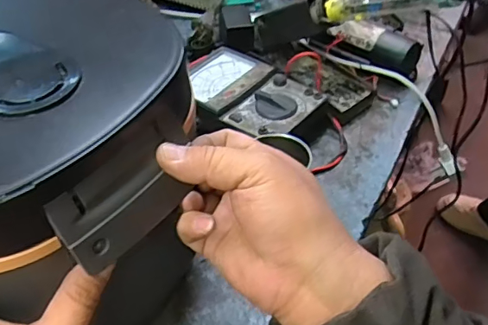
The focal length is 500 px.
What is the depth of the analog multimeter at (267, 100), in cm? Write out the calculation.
Endpoints: (192, 86), (326, 101)
Real span ≈ 16.3 cm
Apparent span = √((326 − 192)² + (101 − 86)²) = 135 px
Depth = focal length × real span / apparent span = 500 × 16.3 / 135 = 60.4 cm
